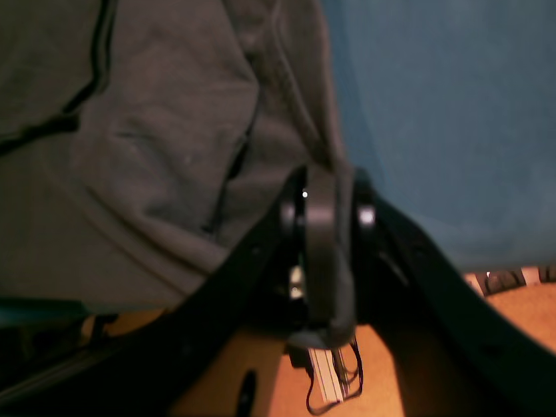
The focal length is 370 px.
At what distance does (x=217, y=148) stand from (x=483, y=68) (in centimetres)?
11.4

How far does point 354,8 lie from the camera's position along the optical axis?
15.4cm

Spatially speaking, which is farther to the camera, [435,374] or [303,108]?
[303,108]

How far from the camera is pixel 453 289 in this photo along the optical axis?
0.209ft

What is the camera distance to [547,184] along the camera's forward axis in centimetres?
12.4

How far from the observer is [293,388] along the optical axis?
105.3 centimetres

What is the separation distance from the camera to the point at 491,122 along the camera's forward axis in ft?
0.434

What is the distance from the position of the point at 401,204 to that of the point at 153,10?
0.494ft

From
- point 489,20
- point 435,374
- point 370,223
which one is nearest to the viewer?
point 435,374

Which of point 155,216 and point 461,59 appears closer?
point 461,59

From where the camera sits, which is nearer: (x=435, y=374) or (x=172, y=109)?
(x=435, y=374)

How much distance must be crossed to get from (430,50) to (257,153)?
0.083 m

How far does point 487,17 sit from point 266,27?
0.286 feet

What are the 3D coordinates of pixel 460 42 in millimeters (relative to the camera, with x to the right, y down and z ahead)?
(72, -66, 135)

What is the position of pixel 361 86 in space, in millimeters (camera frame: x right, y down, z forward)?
(37, -53, 156)

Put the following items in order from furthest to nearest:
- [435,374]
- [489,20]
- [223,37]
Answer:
[223,37]
[489,20]
[435,374]

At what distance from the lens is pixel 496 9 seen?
0.129m

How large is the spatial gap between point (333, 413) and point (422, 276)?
1.088 metres

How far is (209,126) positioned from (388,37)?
86mm

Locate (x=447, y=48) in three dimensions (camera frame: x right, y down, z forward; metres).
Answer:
(0.068, -0.064, 0.138)

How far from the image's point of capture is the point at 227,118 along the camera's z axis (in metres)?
0.163

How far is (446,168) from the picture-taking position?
0.464 ft

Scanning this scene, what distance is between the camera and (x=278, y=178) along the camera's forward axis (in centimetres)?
15.1
